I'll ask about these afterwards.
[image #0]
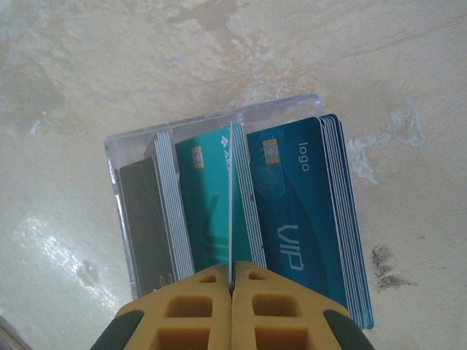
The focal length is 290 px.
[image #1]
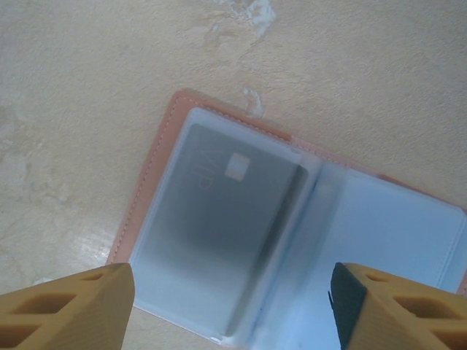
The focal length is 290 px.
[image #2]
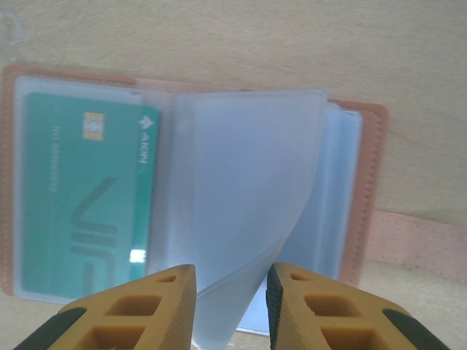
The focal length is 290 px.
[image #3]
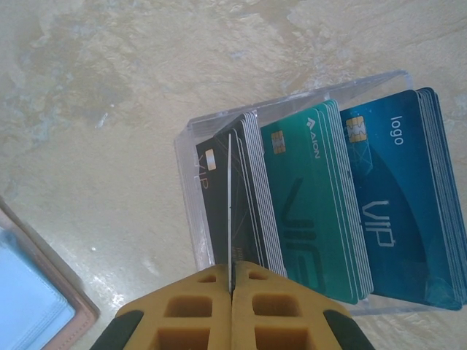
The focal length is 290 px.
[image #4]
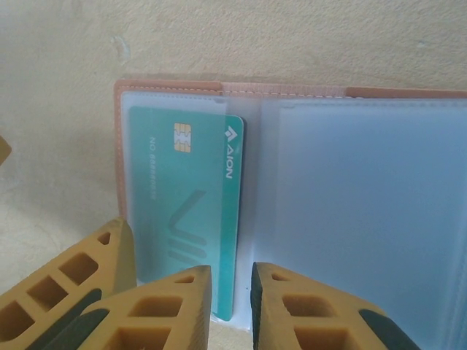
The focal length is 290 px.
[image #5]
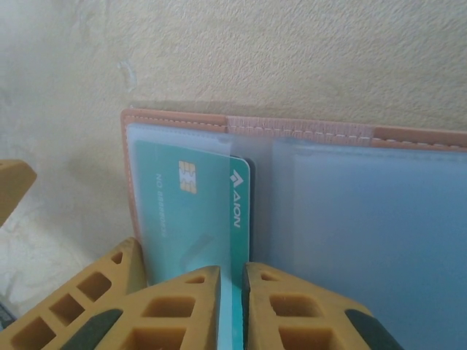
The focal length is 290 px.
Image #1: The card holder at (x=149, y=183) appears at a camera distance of 14.0 centimeters.
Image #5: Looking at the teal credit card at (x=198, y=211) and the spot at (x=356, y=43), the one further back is the teal credit card at (x=198, y=211).
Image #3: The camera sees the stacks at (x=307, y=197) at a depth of 13.4 centimeters.
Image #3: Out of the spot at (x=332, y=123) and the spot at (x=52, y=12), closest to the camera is the spot at (x=332, y=123).
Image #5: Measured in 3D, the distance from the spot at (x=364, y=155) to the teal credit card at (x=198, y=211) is 5.7 centimeters.
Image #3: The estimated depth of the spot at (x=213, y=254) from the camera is 14.5 centimeters.
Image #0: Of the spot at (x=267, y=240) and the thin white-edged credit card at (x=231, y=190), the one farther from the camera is the spot at (x=267, y=240).
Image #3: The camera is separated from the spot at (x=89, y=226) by 19.0 centimeters.
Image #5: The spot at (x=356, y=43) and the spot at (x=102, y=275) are 12.0 centimeters apart.
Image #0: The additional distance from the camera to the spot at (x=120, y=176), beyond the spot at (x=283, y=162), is 2.2 centimeters.
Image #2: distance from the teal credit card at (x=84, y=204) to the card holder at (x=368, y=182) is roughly 11.8 centimeters
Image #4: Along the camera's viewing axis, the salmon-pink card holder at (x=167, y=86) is 12.3 centimeters out.
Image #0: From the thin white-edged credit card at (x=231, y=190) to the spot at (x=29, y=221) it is 15.0 centimeters.
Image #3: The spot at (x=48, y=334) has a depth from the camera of 18.1 centimeters.
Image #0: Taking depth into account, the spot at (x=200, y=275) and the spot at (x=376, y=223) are 14.4 centimeters apart.
